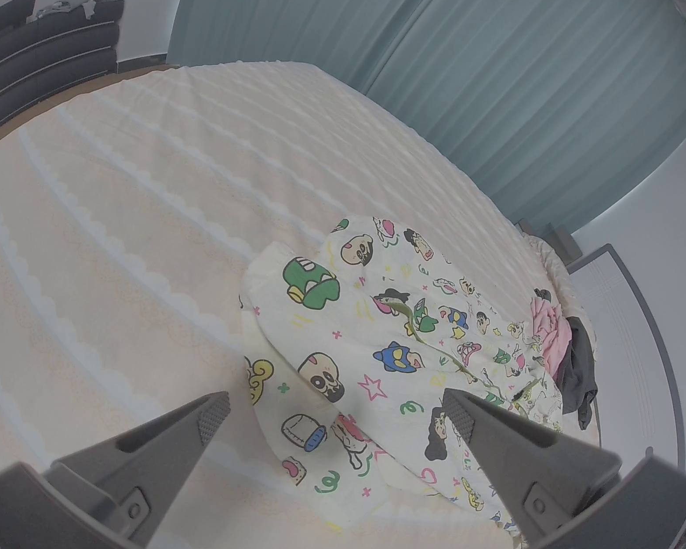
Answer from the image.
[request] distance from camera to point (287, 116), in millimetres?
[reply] 404
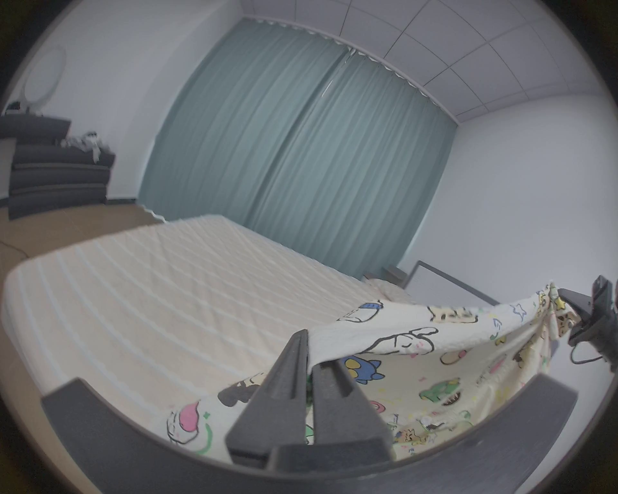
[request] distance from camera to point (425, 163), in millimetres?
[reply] 1614
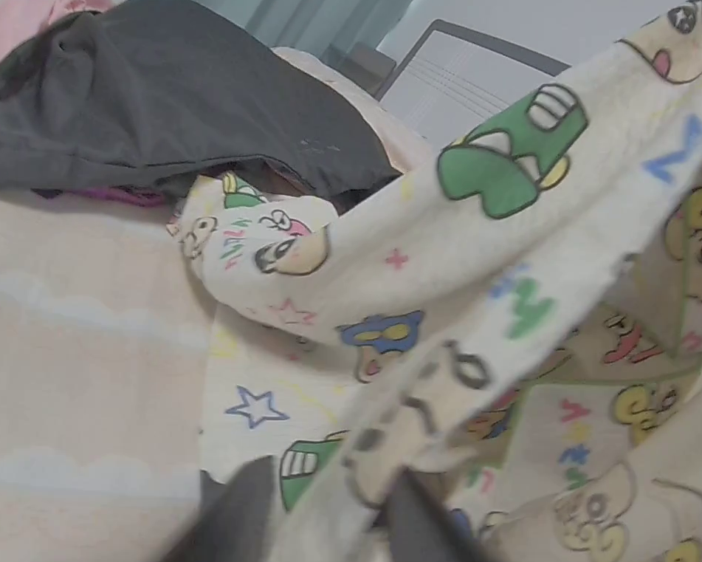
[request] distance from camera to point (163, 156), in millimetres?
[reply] 203
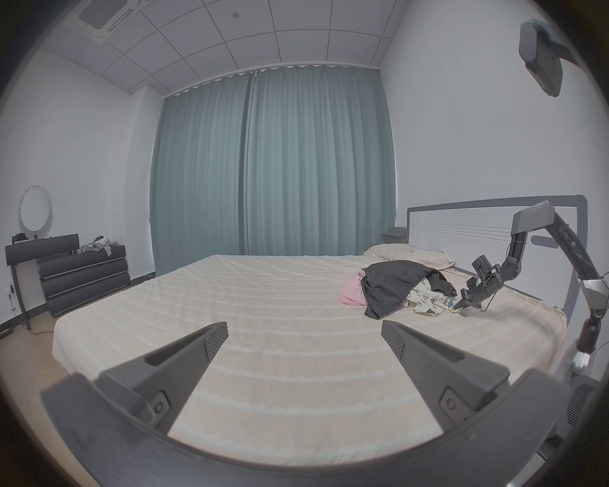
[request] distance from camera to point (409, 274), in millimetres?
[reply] 660
